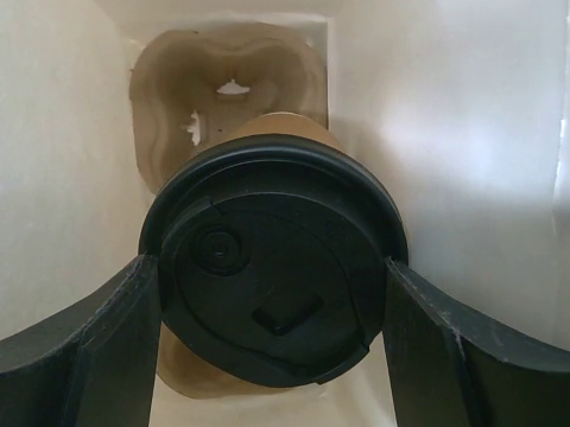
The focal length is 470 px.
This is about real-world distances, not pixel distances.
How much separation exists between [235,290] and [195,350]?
0.089 ft

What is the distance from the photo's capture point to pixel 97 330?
0.293 ft

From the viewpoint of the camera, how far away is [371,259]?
138 millimetres

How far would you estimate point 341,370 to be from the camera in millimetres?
153

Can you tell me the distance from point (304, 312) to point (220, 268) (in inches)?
1.19

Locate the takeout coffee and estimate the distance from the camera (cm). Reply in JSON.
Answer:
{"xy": [272, 263], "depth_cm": 14.2}

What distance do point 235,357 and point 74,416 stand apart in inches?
3.21

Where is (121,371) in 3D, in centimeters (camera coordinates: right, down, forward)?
(-3.5, 3.4, 9.9)

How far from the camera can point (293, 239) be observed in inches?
5.42

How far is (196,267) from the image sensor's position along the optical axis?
0.466 feet

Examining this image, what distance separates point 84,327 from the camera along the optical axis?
0.089 m

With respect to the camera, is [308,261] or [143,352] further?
[308,261]

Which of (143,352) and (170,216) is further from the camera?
(170,216)

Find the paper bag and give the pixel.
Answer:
(11, 198)

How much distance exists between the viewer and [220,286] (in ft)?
0.475

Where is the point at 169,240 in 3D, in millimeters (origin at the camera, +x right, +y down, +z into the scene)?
(-34, 8, 137)

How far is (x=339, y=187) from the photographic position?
5.47 inches

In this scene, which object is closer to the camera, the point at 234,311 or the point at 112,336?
the point at 112,336

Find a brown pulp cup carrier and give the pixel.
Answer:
(225, 68)

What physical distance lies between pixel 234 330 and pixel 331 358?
0.033m
